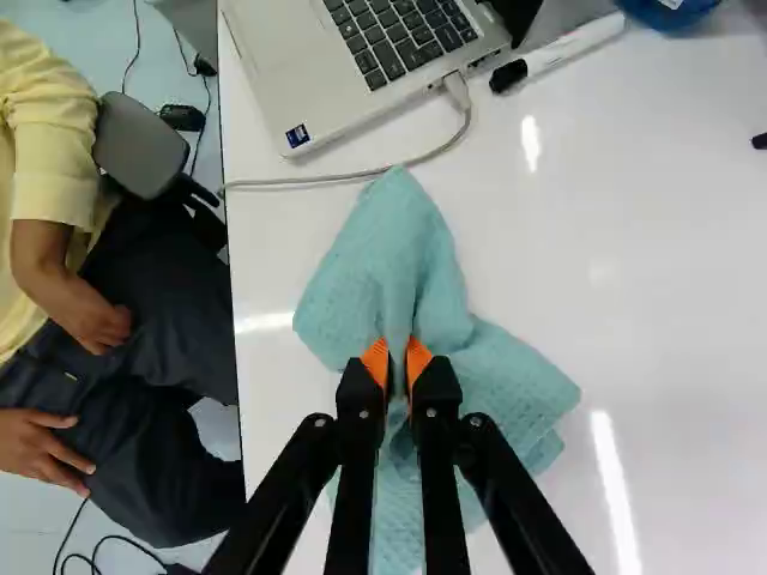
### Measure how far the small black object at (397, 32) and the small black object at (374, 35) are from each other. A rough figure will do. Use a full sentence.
Between the small black object at (397, 32) and the small black object at (374, 35), the distance is 2cm.

